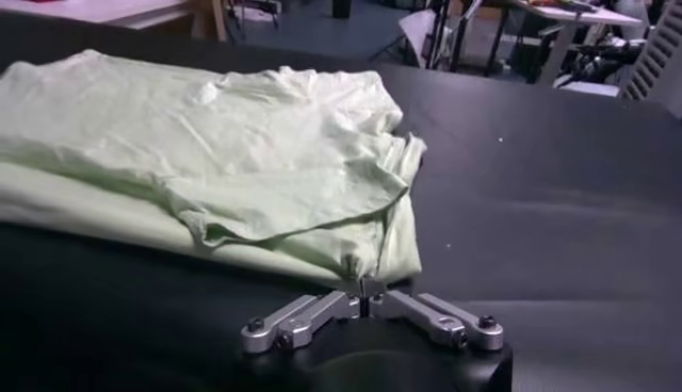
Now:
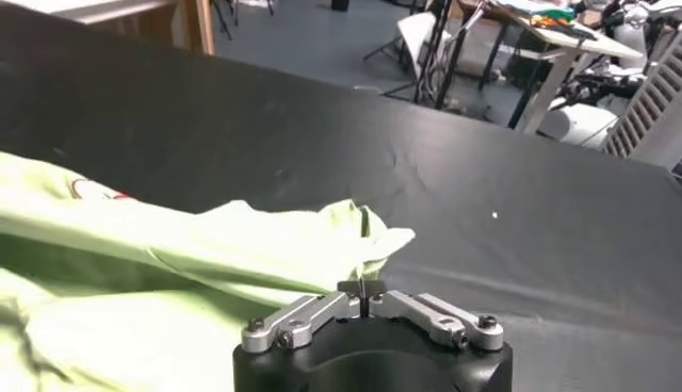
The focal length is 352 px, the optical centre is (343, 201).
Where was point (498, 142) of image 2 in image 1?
[501, 92]
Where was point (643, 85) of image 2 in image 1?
[644, 49]
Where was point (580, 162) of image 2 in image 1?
[578, 103]
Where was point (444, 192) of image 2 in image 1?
[456, 127]
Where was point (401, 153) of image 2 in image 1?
[414, 103]
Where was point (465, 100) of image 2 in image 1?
hidden
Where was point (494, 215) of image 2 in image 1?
[501, 141]
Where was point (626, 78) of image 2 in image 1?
[627, 44]
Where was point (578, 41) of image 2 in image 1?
[576, 13]
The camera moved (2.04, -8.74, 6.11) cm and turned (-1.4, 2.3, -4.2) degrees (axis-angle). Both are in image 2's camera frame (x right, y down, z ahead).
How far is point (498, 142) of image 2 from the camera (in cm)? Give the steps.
In image 1: (501, 92)
Lens distortion: small
With the camera's turn undone = (501, 92) rotated by (1.4, -2.3, 4.2) degrees = (493, 96)
Disparity in y = 96 − 142 = -46 px
Pixels from centre = 96 − 201 = -105 px
Depth = (focal length × move down − pixels from centre × move ahead) / disparity = (352 × (-8.74) − (-105) × 6.11) / (-46) = (-3076.48 − (-641.55)) / (-46) = -2434.93 / (-46) = 52.9 cm
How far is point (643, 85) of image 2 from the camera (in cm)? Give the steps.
In image 1: (644, 49)
Lens distortion: small
With the camera's turn undone = (644, 49) rotated by (1.4, -2.3, 4.2) degrees = (633, 65)
Disparity in y = 65 − 85 = -20 px
Pixels from centre = 65 − 201 = -136 px
Depth = (focal length × move down − pixels from centre × move ahead) / disparity = (352 × (-8.74) − (-136) × 6.11) / (-20) = (-3076.48 − (-830.96)) / (-20) = -2245.52 / (-20) = 112.3 cm
